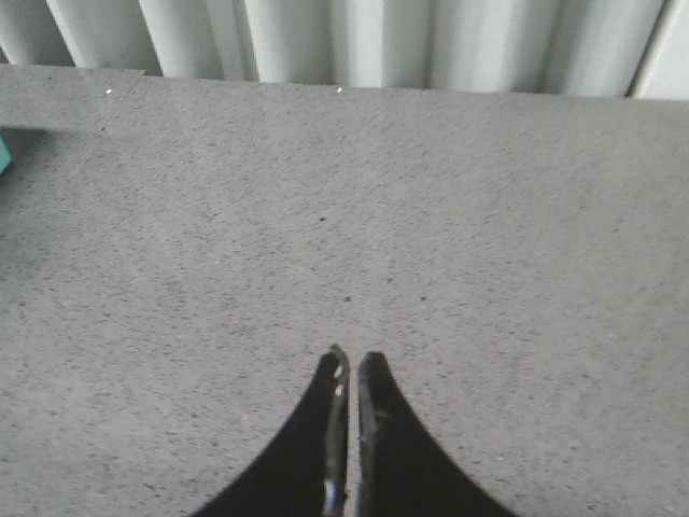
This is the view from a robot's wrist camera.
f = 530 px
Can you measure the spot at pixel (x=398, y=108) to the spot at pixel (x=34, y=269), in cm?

My estimate is 39.6 centimetres.

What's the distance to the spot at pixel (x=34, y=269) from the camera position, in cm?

Looks like 45.9 centimetres.

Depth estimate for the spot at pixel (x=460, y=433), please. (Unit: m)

The depth is 0.348 metres.

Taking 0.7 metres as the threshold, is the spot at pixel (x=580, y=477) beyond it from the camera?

No.

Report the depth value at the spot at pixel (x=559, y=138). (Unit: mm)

It's roughly 544 millimetres from the lens.

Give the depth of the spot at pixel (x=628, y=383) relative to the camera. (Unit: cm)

The spot at pixel (x=628, y=383) sits about 36.6 centimetres away.

